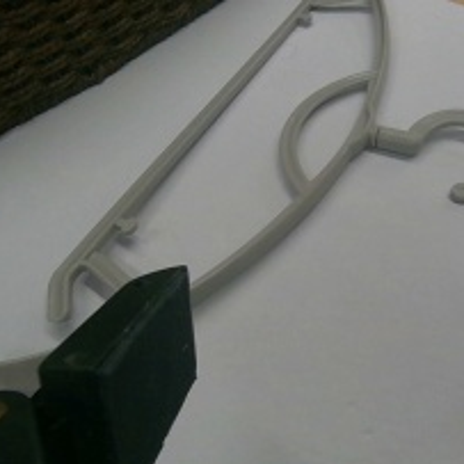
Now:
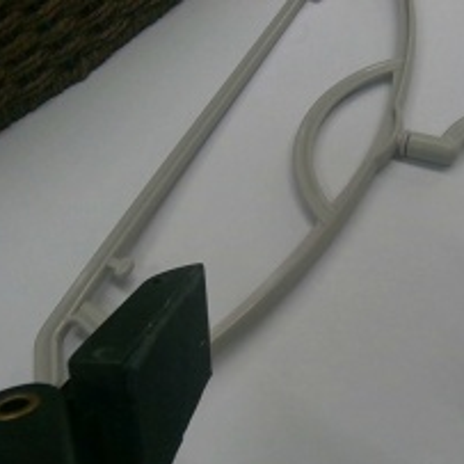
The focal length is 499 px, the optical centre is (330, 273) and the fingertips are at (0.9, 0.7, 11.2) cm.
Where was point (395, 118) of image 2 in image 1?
[368, 116]
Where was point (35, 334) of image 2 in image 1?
[49, 278]
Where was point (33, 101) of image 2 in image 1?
[55, 98]
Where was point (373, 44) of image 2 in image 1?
[352, 59]
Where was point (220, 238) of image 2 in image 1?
[215, 208]
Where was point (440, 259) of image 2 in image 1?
[402, 228]
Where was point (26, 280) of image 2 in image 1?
[43, 236]
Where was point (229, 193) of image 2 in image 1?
[223, 173]
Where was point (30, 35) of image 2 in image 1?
[58, 41]
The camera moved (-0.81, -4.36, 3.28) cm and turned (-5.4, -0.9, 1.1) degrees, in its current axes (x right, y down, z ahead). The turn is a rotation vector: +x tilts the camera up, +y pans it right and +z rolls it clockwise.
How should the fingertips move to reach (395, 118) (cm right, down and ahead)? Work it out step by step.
Match in image 1: (368, 116)
Lens distortion: small
With the camera's turn undone = (368, 116) rotated by (5.4, 0.9, -1.1) degrees = (374, 62)
Shift in y = 62 - 118 = -56 px
Pixels from centre = 62 - 273 = -211 px
Depth = (focal length * move down - pixels from centre * move ahead) / shift = (499 * (-4.36) - (-211) * 3.28) / (-56) = (-2175.64 - (-692.08)) / (-56) = -1483.56 / (-56) = 26.5 cm
Right of the camera = (x - centre x) * depth / focal length = (395 - 330) * 26.5 / 499 = 3.5 cm
Down from the camera = (y - centre y) * depth / focal length = (118 - 273) * 26.5 / 499 = -8.2 cm
From the fingertips = (right, down, depth) - fingertips = (3.5, -8.2, 26.5) - (0.9, 0.7, 11.2) = (2.6, -8.9, 15.3) cm
Is that point where the fingertips would close? no
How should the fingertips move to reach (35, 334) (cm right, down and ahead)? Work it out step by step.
Match in image 1: (49, 278)
Lens distortion: small
With the camera's turn undone = (49, 278) rotated by (5.4, 0.9, -1.1) degrees = (58, 236)
Shift in y = 236 - 334 = -98 px
Pixels from centre = 236 - 273 = -37 px
Depth = (focal length * move down - pixels from centre * move ahead) / shift = (499 * (-4.36) - (-37) * 3.28) / (-98) = (-2175.64 - (-121.36)) / (-98) = -2054.28 / (-98) = 21.0 cm
Right of the camera = (x - centre x) * depth / focal length = (35 - 330) * 21.0 / 499 = -12.4 cm
Down from the camera = (y - centre y) * depth / focal length = (334 - 273) * 21.0 / 499 = 2.6 cm
From the fingertips = (right, down, depth) - fingertips = (-12.4, 2.6, 21.0) - (0.9, 0.7, 11.2) = (-13.3, 1.9, 9.8) cm
Is that point where the fingertips would close? no
